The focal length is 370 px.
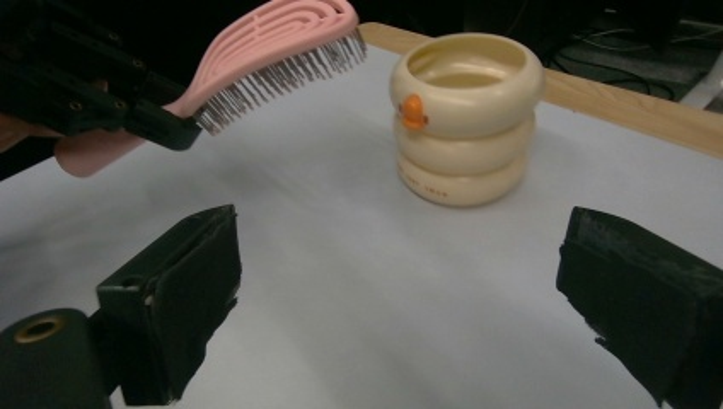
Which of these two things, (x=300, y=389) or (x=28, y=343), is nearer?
(x=28, y=343)

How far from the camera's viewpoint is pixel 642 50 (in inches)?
60.47

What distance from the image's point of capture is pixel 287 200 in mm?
321

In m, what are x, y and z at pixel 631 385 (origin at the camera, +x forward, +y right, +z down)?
(0.189, 0.139, 0.094)

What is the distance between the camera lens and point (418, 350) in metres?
0.217

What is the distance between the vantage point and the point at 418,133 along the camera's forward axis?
251mm

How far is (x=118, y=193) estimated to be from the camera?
1.197 feet

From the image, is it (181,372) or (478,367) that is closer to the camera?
(181,372)

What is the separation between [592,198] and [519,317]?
0.119 m

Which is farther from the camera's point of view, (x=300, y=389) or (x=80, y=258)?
(x=80, y=258)

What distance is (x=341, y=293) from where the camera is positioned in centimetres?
25.0

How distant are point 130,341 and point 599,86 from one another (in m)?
0.483

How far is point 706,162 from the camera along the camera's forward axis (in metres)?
0.282

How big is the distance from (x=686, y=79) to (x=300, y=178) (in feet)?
5.509

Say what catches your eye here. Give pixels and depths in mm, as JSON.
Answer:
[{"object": "cream-coloured holder", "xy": [464, 120], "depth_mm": 225}]

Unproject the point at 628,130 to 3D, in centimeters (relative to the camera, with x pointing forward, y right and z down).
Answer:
(32.1, 23.3, -6.4)

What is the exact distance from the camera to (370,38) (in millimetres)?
576

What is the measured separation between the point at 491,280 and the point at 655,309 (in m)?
0.183
